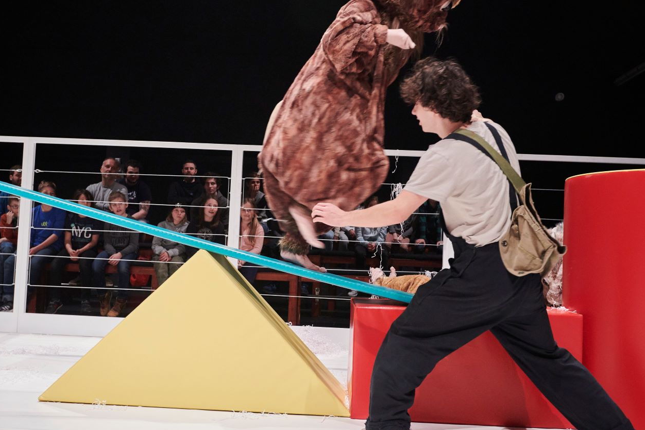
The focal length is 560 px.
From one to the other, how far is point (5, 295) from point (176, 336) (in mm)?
2272

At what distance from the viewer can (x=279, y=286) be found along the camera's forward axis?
392 centimetres

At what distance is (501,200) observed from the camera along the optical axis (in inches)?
60.5

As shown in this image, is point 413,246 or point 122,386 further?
point 413,246

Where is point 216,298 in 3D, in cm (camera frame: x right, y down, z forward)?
(-36, 28, 190)

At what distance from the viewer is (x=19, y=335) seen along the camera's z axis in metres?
3.11

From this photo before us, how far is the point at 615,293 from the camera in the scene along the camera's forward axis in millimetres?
1746

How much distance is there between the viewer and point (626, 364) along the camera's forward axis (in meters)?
1.72

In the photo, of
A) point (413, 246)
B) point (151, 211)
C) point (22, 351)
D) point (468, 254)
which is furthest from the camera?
point (151, 211)

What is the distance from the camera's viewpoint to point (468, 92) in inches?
63.3

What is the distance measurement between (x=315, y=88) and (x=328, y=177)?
18.0 inches

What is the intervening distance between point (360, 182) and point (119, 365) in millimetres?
1438

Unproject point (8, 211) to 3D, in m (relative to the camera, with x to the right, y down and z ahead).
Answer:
(-2.12, -0.03, 3.73)

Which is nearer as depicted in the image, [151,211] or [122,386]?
[122,386]

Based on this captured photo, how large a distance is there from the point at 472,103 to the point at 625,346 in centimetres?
86

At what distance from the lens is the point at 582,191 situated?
1.86 m

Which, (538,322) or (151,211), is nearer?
(538,322)

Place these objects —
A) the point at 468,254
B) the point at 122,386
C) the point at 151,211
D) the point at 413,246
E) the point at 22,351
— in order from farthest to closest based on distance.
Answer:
the point at 151,211 > the point at 413,246 > the point at 22,351 > the point at 122,386 > the point at 468,254

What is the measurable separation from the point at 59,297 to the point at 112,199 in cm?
76

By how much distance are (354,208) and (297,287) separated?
37.4 inches

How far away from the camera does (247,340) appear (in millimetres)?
1869

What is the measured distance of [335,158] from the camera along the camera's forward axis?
272 centimetres

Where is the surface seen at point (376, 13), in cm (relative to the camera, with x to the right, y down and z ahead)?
(26, -97, 272)
